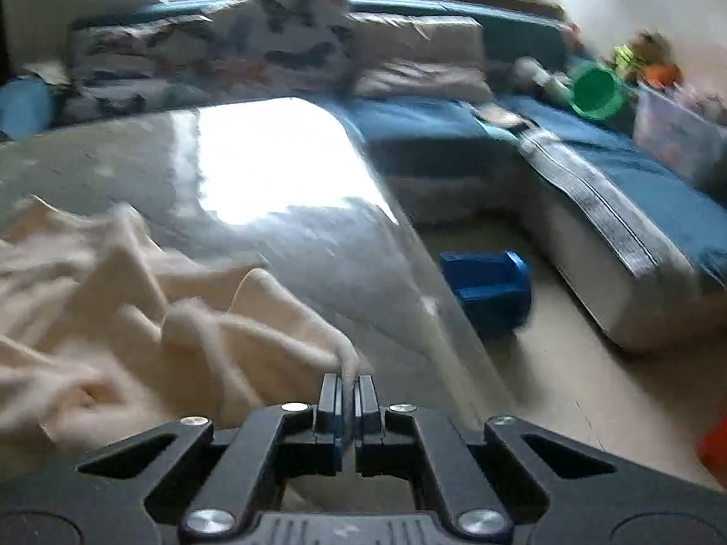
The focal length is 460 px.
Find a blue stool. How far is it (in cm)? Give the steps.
Pixel: (489, 286)
Edges: (474, 252), (518, 327)
Apparent size = √((518 − 474)² + (327 − 252)²) = 87 px
Actual size ≈ 22.6 cm
Depth = focal length × actual size ÷ apparent size = 460 × 22.6 ÷ 87 = 119.5 cm
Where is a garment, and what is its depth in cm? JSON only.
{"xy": [66, 316], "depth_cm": 25.9}
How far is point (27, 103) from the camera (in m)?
1.219
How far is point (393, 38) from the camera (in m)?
1.725
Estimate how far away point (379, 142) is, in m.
1.381
